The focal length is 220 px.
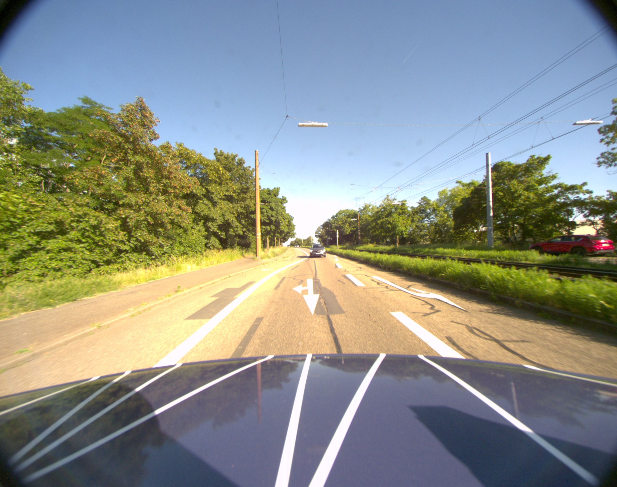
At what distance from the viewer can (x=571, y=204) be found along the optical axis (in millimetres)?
20849

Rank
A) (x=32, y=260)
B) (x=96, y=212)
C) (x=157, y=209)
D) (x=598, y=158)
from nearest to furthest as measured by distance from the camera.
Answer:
(x=32, y=260), (x=96, y=212), (x=157, y=209), (x=598, y=158)

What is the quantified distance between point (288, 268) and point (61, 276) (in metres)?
10.4

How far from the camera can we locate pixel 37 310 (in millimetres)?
5499

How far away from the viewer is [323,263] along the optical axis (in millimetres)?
16994

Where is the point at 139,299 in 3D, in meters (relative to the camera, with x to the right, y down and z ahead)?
(-5.48, 1.71, 6.96)

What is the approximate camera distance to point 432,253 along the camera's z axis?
20.7m

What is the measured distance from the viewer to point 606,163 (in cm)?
1708

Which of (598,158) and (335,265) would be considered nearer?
(335,265)

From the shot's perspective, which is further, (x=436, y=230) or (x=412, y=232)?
(x=412, y=232)

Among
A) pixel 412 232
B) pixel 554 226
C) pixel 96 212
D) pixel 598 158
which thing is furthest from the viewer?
pixel 412 232

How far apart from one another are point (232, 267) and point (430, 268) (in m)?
12.9

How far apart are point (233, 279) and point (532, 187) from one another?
38.8 meters

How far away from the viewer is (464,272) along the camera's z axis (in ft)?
23.6

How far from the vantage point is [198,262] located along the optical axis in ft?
48.7

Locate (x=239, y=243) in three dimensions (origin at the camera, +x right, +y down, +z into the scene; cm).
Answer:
(-1027, -37, 3148)

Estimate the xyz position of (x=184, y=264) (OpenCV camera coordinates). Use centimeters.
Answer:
(-828, 126, 1438)

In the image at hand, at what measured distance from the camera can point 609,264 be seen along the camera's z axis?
9.54m

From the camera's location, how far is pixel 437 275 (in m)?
7.89

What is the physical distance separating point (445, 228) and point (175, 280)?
5552 cm

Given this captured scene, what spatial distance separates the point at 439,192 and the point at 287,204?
50.9 meters

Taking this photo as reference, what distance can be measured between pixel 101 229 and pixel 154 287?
11.5ft
